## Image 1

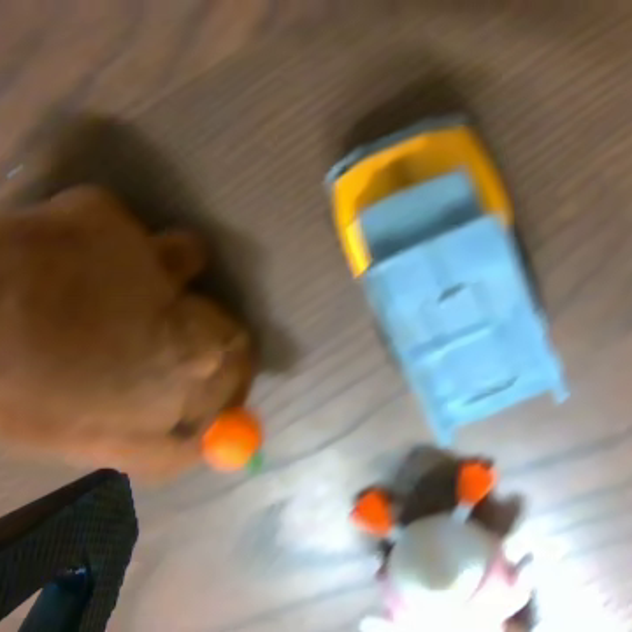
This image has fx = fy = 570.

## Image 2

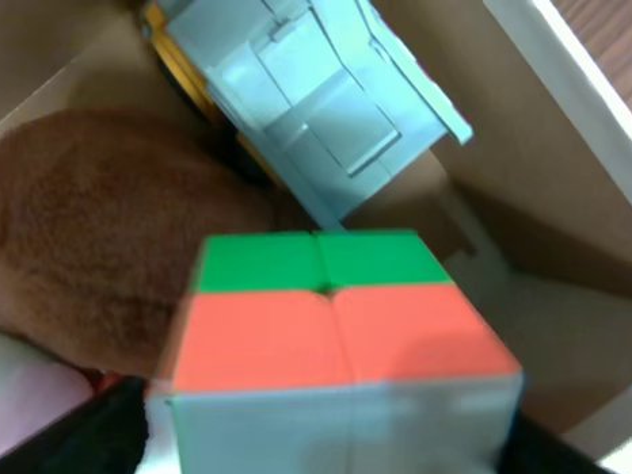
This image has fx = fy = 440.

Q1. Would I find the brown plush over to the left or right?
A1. Left

